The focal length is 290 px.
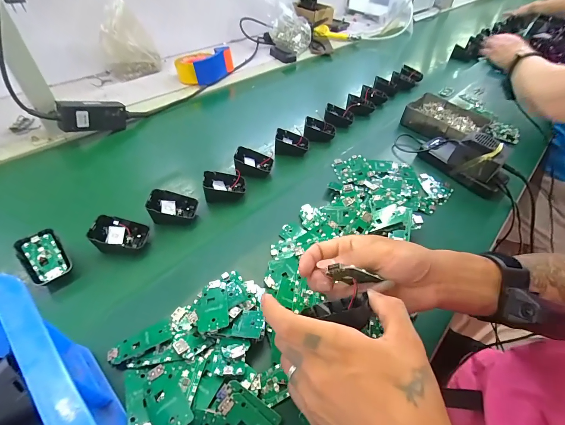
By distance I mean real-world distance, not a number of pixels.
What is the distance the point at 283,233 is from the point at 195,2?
1078mm

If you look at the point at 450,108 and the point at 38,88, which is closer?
the point at 38,88

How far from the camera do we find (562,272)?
0.308m

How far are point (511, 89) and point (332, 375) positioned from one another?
84.1 cm

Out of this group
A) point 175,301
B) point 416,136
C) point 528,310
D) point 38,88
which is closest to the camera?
point 528,310

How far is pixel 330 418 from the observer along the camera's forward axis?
198 mm

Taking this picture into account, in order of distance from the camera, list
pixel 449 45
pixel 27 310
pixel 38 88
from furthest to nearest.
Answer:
pixel 449 45, pixel 38 88, pixel 27 310

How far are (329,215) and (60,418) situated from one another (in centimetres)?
35.5

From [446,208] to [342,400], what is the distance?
0.416 meters

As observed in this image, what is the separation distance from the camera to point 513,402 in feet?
1.135

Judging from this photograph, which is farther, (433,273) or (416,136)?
(416,136)

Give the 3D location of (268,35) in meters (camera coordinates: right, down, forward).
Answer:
(-0.051, -0.643, 1.035)

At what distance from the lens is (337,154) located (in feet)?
1.922

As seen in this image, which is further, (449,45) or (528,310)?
(449,45)

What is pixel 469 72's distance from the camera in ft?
3.335

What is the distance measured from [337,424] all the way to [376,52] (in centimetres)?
123.9

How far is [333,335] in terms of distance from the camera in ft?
0.671

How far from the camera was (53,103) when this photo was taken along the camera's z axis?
526mm

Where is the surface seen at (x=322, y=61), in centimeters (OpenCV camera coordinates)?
(14.0, -52.6, 99.0)

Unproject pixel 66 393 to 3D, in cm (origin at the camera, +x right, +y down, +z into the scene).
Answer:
(-12.5, 10.5, 17.0)

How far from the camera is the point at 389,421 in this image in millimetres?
179

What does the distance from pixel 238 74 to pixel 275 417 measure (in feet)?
2.649

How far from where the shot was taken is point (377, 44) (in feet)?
3.587
